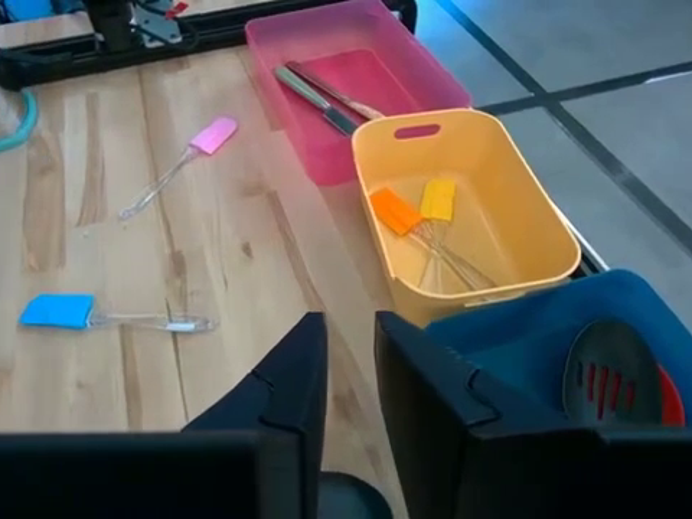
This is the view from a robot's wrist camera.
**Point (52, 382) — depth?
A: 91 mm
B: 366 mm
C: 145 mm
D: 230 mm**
B

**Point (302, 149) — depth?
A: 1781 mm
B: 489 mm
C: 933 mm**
B

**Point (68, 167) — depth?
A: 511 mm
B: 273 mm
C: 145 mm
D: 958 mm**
A

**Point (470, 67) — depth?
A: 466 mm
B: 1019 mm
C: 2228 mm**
C

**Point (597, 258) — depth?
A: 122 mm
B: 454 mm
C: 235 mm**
B

